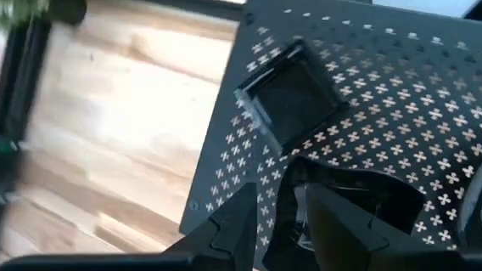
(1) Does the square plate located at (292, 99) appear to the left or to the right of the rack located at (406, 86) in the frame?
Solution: Left.
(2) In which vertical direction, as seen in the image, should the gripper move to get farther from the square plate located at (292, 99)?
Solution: Down.
